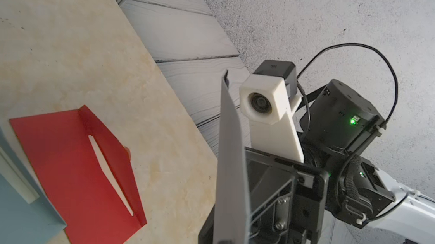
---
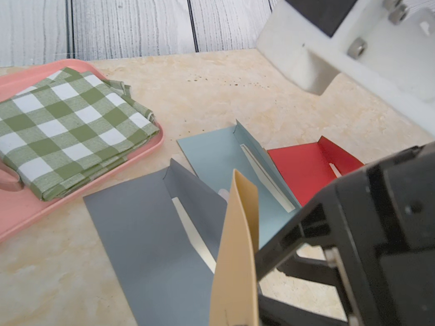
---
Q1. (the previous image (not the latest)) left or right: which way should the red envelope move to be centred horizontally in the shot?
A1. right

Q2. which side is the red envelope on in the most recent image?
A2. right

